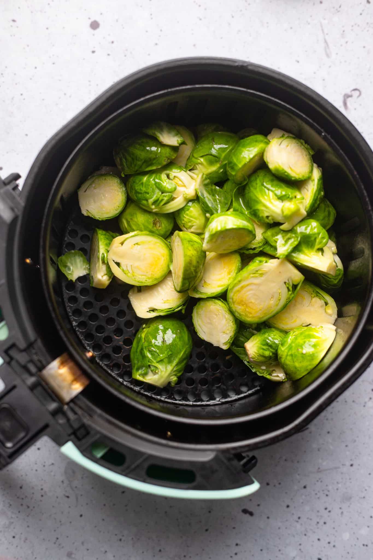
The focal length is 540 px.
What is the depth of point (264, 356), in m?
0.335
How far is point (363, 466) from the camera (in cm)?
37.6
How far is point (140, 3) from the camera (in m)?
0.379
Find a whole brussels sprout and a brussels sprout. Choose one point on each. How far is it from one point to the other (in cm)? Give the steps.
Whole brussels sprout: at (160, 352), depth ≈ 33.0 cm
Brussels sprout: at (263, 289), depth ≈ 32.4 cm
Difference in the image plane ≈ 7.3 cm
Depth difference = 33.0 − 32.4 = 0.6 cm
Straight-line distance = √(difference in the image plane² + depth difference²) = √(7.3² + 0.6²) = 7.3 cm
